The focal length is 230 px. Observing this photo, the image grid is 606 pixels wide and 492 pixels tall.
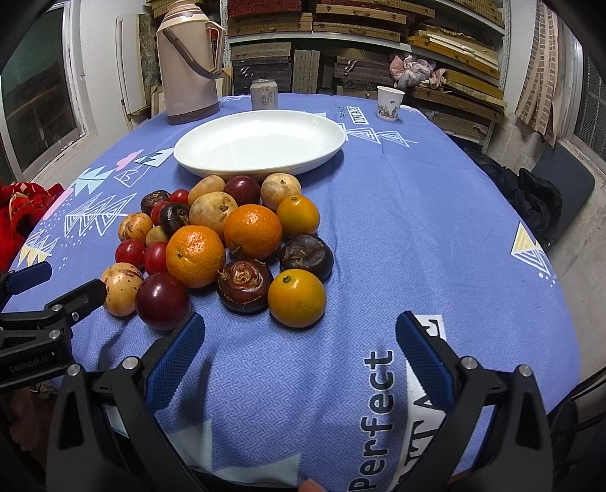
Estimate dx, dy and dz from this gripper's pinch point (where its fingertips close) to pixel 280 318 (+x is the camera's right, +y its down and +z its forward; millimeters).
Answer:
(-13, 7, 12)

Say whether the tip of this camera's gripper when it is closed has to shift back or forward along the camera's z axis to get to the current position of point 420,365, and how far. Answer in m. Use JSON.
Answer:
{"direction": "back", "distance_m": 0.051}

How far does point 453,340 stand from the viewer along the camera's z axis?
5.39 inches

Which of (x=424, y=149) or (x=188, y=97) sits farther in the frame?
(x=188, y=97)

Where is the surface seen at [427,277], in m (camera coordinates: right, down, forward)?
(0.111, 0.025, 0.179)

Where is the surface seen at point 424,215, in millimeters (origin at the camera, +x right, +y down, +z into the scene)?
(143, -39, 237)

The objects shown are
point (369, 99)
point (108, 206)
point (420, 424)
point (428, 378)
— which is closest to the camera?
point (428, 378)

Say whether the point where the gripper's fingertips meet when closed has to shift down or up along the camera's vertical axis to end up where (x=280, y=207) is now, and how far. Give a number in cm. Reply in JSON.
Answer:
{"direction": "up", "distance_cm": 7.3}

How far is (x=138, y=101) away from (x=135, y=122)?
0.527 ft

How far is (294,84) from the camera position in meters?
1.238

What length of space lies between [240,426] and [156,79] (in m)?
2.082

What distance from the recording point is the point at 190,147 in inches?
12.59

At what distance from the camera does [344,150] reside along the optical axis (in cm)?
34.5

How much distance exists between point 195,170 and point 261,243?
144 mm

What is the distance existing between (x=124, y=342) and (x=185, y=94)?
599 millimetres

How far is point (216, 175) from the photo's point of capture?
0.726 feet

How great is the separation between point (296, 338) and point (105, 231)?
26.7 centimetres

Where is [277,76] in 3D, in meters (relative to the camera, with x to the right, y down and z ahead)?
(-0.143, -1.118, 1.198)

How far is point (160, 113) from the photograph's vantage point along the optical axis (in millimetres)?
612

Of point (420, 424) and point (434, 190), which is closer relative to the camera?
point (420, 424)

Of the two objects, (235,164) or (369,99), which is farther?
(369,99)

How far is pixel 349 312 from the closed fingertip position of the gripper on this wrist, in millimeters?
46

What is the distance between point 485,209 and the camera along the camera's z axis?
25.0 centimetres

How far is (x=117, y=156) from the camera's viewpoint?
0.388 m

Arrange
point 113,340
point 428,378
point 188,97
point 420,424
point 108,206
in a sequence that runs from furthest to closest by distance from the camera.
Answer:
point 188,97
point 108,206
point 113,340
point 420,424
point 428,378

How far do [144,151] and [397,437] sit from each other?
23.03 inches

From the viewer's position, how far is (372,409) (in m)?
0.108
